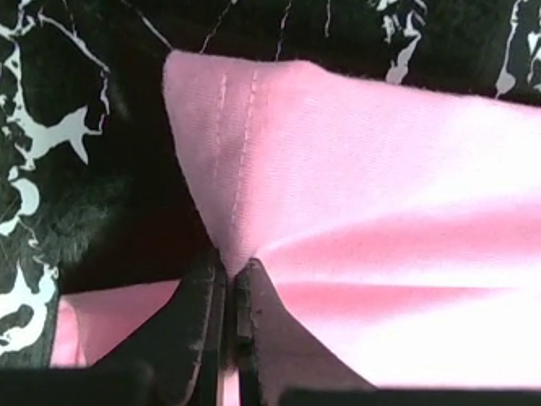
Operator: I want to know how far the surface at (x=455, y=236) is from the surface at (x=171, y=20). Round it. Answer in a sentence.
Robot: The segment joining the surface at (x=455, y=236) and the surface at (x=171, y=20) has a length of 9 cm.
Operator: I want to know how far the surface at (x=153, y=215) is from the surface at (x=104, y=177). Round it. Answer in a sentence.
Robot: The segment joining the surface at (x=153, y=215) and the surface at (x=104, y=177) has a length of 2 cm.
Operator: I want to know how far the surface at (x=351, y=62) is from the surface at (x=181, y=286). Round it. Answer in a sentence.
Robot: The segment joining the surface at (x=351, y=62) and the surface at (x=181, y=286) has a length of 10 cm.
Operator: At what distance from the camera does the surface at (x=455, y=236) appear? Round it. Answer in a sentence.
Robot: Seen from the camera, the surface at (x=455, y=236) lies at a depth of 16 cm.
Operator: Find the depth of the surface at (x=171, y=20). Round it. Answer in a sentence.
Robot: The camera sees the surface at (x=171, y=20) at a depth of 16 cm.
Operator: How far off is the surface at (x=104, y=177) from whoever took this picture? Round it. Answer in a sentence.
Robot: The camera sees the surface at (x=104, y=177) at a depth of 17 cm.
